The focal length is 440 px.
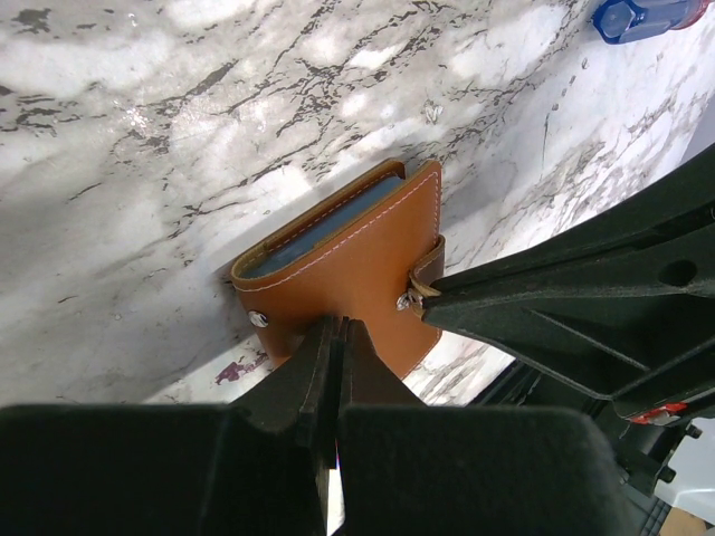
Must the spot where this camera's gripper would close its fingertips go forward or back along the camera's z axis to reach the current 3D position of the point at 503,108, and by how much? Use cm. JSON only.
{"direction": "forward", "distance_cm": 4.0}

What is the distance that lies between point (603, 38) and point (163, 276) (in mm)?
216

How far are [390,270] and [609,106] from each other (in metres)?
0.217

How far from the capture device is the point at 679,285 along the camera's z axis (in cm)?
12.4

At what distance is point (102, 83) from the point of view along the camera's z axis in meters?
0.083

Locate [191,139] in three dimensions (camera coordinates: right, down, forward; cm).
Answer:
(-3.9, -3.1, 10.1)

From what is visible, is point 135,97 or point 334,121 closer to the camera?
point 135,97

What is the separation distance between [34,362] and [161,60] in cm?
7.4

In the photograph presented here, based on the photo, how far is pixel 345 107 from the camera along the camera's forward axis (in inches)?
5.05

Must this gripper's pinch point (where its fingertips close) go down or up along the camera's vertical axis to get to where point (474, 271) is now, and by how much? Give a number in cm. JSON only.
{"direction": "up", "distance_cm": 1.9}

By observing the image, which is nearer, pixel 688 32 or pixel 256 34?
pixel 256 34

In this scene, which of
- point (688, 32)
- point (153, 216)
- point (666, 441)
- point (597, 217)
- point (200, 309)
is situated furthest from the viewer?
point (666, 441)

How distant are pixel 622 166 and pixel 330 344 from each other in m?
0.352

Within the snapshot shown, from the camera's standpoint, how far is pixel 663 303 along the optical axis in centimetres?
14.7

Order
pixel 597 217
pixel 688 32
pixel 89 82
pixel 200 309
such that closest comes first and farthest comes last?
pixel 89 82
pixel 200 309
pixel 597 217
pixel 688 32

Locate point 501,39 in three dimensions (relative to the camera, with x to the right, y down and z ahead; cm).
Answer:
(5.3, -8.8, 16.4)

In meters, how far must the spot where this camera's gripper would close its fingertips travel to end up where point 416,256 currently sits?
0.040

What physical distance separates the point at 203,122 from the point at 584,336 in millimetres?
140

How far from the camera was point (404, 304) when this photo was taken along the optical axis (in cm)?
17.5

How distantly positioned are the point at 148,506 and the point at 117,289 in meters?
0.090

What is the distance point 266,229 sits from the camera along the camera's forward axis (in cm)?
13.0

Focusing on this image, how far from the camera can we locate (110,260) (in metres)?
0.101

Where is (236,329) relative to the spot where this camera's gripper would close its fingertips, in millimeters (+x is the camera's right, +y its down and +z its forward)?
(-33, -1, -8)

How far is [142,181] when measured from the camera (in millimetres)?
98

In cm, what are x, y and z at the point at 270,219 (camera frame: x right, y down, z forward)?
(-2.7, -1.6, 12.9)

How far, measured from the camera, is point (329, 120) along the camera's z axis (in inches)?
4.97

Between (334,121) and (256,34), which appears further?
(334,121)
